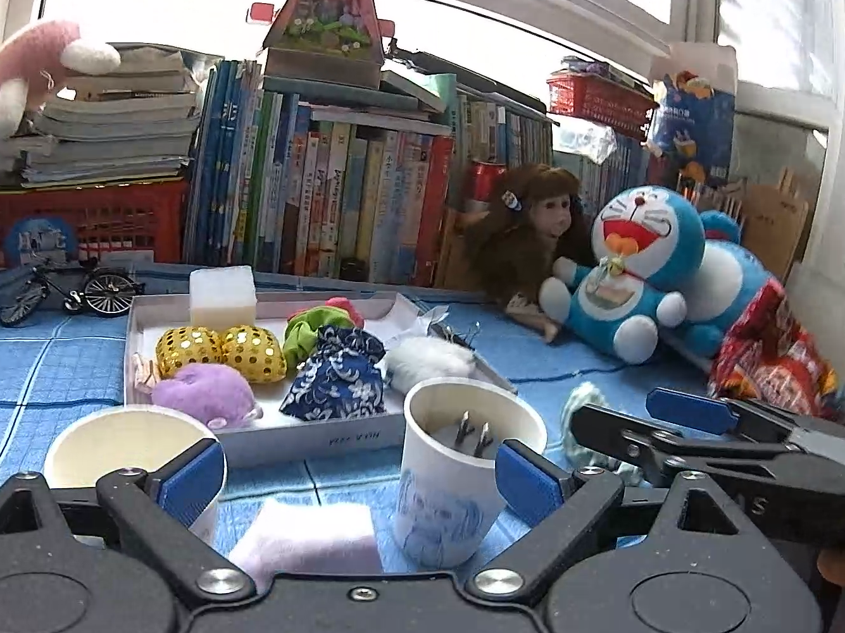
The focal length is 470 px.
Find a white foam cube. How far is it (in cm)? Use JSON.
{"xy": [222, 296], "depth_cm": 40.7}
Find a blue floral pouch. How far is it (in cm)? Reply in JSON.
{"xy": [336, 374], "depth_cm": 34.7}
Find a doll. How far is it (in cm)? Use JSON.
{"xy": [530, 236], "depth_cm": 61.7}
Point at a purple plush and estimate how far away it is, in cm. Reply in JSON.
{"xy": [200, 393], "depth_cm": 30.4}
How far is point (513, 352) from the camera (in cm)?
52.6
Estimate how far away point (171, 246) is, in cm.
54.0
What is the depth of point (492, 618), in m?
0.052
